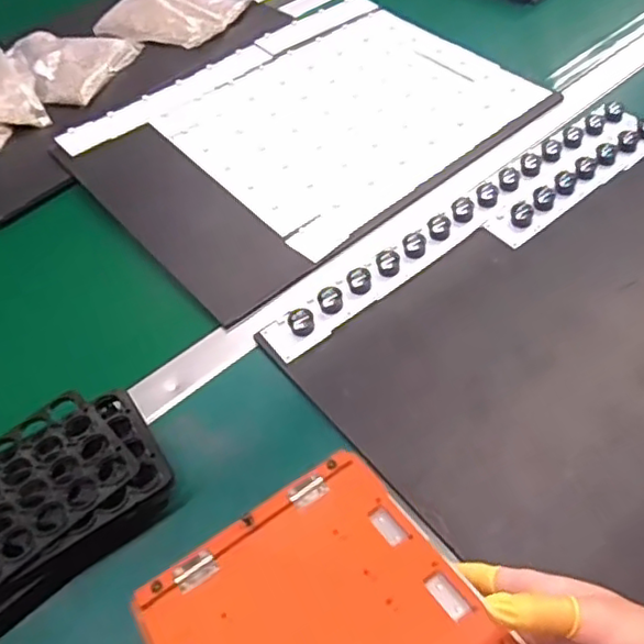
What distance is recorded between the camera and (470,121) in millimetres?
731

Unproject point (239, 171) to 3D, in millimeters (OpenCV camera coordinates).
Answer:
(-87, -163, 725)

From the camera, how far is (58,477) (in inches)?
19.14

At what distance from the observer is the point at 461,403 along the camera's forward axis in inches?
20.00

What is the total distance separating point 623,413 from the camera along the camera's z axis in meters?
0.481

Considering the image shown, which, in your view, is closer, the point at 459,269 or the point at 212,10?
the point at 459,269

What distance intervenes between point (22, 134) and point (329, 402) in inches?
21.38

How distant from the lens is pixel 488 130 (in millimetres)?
715

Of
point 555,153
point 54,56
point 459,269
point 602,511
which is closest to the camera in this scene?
point 602,511

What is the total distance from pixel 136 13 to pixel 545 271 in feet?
2.259

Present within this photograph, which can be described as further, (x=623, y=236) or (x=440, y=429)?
(x=623, y=236)

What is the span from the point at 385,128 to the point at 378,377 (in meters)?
0.337

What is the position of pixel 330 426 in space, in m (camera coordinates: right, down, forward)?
(0.008, 0.082, 0.517)

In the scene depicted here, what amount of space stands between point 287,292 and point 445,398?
18.5 centimetres

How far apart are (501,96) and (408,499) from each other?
505mm

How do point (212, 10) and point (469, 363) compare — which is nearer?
point (469, 363)

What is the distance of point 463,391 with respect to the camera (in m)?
0.515

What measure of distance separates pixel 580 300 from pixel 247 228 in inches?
13.09

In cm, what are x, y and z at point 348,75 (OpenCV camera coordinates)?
(3.6, -31.1, 82.4)

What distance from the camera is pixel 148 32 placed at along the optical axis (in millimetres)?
916

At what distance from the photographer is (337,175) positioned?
69.7 centimetres

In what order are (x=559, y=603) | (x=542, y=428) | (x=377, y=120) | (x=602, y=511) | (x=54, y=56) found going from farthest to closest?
1. (x=54, y=56)
2. (x=377, y=120)
3. (x=542, y=428)
4. (x=602, y=511)
5. (x=559, y=603)

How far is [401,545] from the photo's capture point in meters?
0.401
